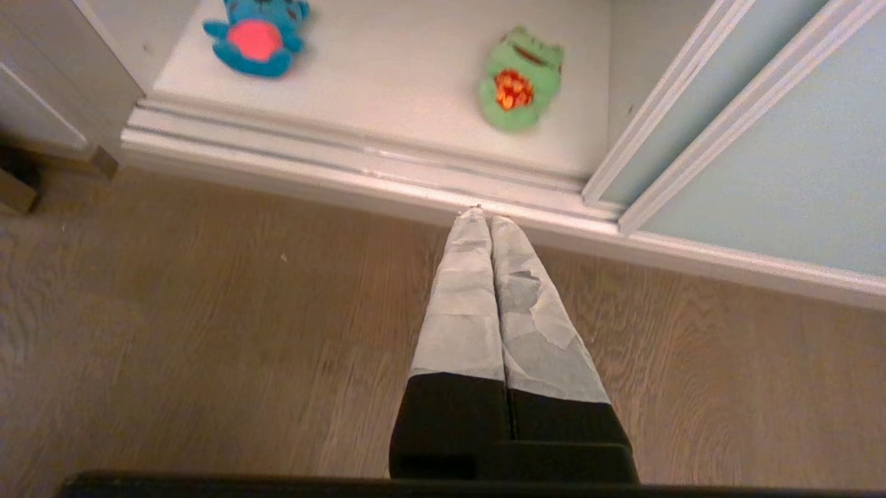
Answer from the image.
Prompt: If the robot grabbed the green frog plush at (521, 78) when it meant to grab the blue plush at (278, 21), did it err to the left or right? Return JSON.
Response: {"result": "right"}

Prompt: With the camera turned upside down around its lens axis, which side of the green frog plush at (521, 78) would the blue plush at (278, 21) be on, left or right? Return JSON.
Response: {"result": "right"}

